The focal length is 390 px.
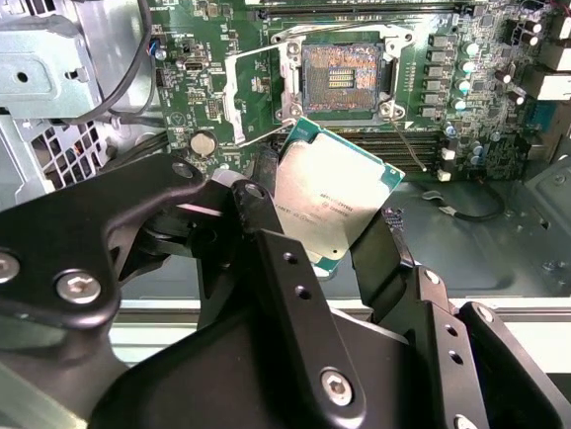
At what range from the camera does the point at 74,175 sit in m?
0.30

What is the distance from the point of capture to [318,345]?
0.07 meters

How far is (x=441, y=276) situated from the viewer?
252 millimetres

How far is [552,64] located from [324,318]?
11.27 inches

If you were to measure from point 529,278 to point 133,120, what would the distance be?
327 millimetres

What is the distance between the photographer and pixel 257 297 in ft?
0.27

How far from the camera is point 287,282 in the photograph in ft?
0.26

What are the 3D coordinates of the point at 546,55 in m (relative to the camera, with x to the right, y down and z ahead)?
(0.184, -0.112, 0.269)

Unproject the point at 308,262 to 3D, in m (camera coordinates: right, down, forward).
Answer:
(0.005, 0.011, 0.090)

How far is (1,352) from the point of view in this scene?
0.06m

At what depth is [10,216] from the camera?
6.9cm

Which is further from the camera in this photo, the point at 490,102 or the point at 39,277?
the point at 490,102

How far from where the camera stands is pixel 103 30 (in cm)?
29.9

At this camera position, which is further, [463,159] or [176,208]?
[463,159]

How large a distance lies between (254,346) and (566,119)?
30.8cm

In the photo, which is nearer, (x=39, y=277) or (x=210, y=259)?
(x=39, y=277)

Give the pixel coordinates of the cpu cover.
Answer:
(230, 83)

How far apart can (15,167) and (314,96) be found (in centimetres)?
21.4
